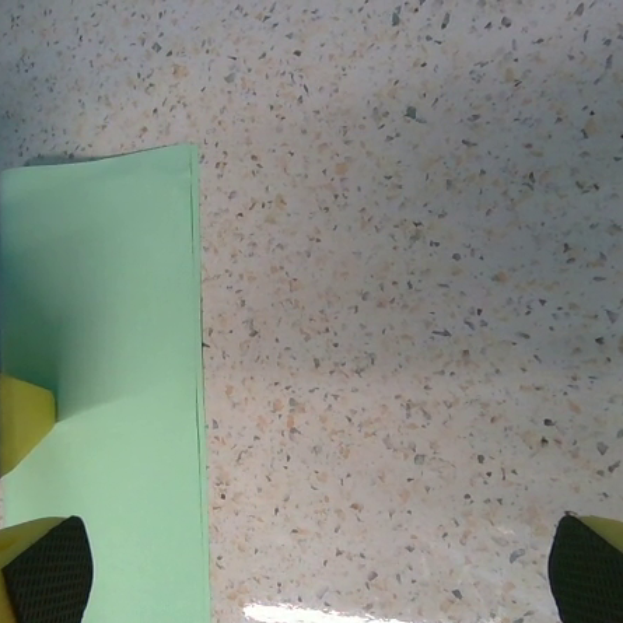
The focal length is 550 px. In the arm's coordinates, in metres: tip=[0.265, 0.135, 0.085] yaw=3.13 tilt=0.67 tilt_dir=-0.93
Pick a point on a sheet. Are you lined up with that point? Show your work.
Sheet: pixel (114, 352)
Where the gripper would land if lowered vertically: (432, 471)
Gap right in the picture ≈ -0.127 m
Gap up in the picture ≈ 0.040 m
Picture right, in the arm's axes = (cos(yaw), sin(yaw)) = (cos(3.13), sin(3.13)) = (-1.000, 0.012)
Picture up, in the arm's axes = (-sin(yaw), cos(yaw)) = (-0.012, -1.000)
Move = gap right × picture right + gap up × picture up = -0.127 × (-1.000, 0.012) + 0.040 × (-0.012, -1.000) = (0.127, -0.042) m
Target = tip + move = (0.265, 0.135) + (0.127, -0.042) = (0.392, 0.093) m
Length of the move = √(0.127² + (-0.042)²) = 0.134 m
Lined up (within 0.02 m)? 0.134 ≥ 0.02, so no
